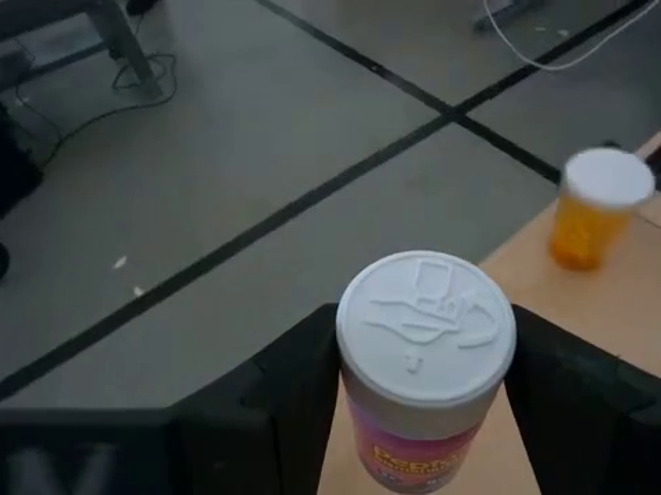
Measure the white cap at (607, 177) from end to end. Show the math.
True size ≈ 4.5 cm
Opposite edges: (566, 165), (651, 191)
Apparent size = √((651 − 566)² + (191 − 165)²) = 89 px
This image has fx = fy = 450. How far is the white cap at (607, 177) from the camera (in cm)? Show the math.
Distance = focal length × true size ÷ apparent size = 450 × 4.5 ÷ 89 = 22.8 cm
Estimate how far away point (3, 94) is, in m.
2.270
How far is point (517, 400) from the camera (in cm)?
9.2
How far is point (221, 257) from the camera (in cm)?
158.6
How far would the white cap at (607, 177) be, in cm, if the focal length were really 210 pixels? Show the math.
Distance = focal length × true size ÷ apparent size = 210 × 4.5 ÷ 89 = 10.6 cm
